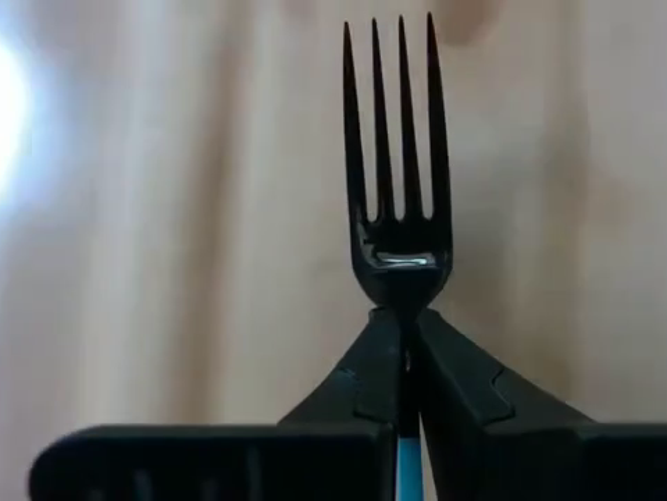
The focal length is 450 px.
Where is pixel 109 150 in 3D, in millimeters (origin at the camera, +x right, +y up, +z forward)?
(-70, 31, 146)

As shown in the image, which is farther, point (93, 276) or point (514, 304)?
point (93, 276)

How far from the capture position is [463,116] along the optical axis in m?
0.118

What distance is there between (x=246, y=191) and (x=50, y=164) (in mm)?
69

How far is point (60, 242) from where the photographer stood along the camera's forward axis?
0.148 meters

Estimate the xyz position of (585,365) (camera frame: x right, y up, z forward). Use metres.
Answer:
(0.062, -0.028, 0.106)

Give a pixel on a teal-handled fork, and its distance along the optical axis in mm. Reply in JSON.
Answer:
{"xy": [402, 267], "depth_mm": 98}

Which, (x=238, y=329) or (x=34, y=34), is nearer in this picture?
(x=238, y=329)

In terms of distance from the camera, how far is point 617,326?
0.343 feet

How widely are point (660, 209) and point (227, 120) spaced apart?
0.392ft

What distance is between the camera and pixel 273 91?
0.133m

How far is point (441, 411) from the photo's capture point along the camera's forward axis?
0.244ft

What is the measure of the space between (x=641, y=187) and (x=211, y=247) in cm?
11.6

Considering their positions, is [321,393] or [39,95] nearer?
[321,393]

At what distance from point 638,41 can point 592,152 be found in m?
0.031

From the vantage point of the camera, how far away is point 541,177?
112 millimetres

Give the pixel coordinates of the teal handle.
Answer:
(403, 466)

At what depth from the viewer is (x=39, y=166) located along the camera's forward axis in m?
0.152

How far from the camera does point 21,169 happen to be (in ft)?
0.505
